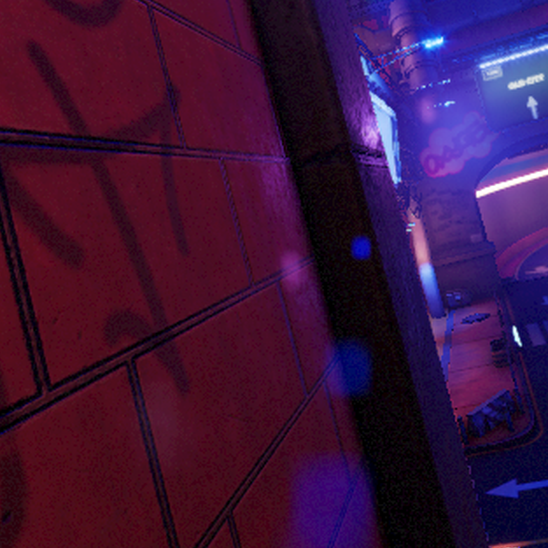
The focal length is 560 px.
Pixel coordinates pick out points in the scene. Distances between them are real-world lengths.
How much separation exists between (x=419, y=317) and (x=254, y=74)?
1836mm

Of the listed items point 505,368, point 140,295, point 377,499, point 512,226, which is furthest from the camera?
point 512,226

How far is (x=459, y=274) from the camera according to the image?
45.3 m

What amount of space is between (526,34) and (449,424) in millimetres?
48460

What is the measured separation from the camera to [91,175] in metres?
1.38

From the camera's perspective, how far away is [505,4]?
41.7 metres

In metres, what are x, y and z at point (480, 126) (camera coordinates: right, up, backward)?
(17.05, 12.09, -42.94)

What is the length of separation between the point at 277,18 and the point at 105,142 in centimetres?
163

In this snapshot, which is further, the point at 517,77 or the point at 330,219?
the point at 517,77

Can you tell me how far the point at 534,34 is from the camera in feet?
138

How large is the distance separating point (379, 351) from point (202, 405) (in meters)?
1.37

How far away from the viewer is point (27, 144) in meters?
1.21

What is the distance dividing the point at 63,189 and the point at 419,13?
151 feet

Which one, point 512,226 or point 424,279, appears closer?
point 424,279

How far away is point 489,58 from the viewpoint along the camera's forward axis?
4386 cm

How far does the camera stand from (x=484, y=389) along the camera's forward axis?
88.0 ft

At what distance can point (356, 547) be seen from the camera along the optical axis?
2.53 m

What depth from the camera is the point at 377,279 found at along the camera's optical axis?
276cm

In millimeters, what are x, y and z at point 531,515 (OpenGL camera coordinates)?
(7774, -7117, -17115)

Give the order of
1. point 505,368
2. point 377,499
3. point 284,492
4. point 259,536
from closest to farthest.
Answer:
point 259,536, point 284,492, point 377,499, point 505,368

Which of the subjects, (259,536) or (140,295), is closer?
(140,295)

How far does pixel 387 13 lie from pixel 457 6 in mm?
6135

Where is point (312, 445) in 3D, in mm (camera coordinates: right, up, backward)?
(169, -641, -2310)
